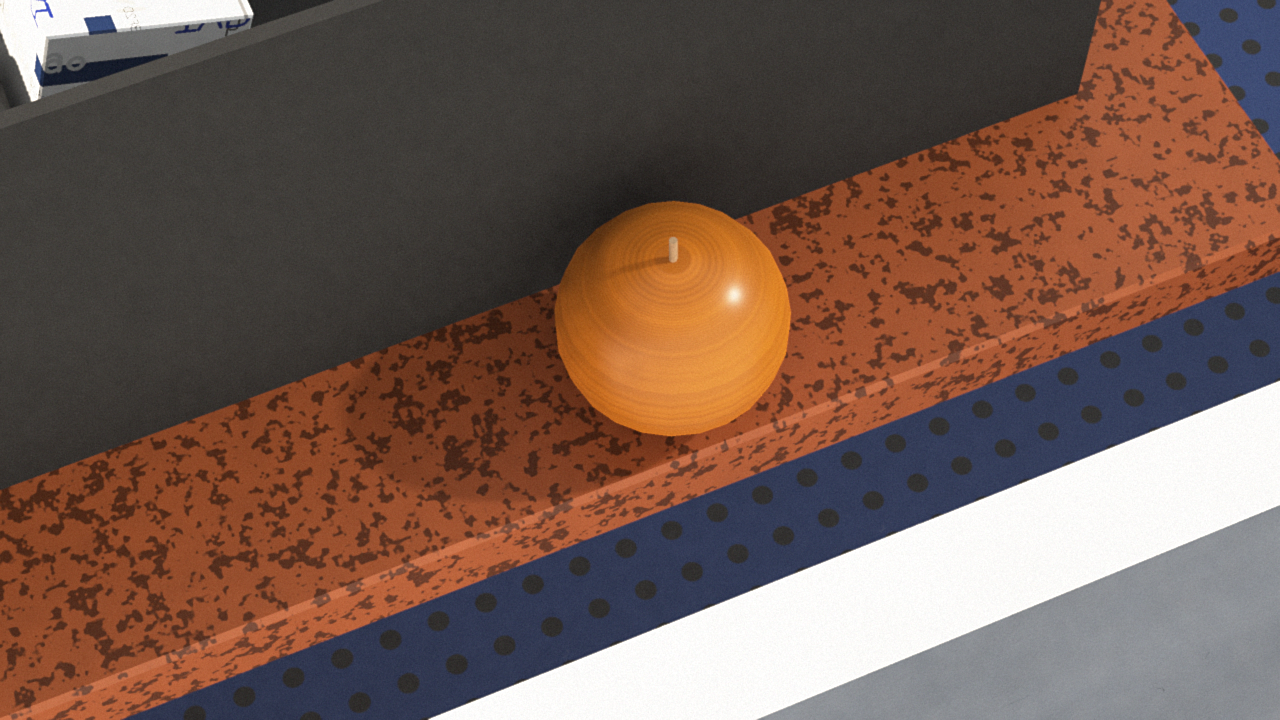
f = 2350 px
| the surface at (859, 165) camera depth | 810 mm |
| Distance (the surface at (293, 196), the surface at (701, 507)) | 793 mm |
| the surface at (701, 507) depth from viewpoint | 1460 mm |
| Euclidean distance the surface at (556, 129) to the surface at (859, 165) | 136 mm |
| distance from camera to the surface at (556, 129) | 719 mm |
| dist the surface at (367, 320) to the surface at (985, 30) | 224 mm |
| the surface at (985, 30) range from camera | 774 mm |
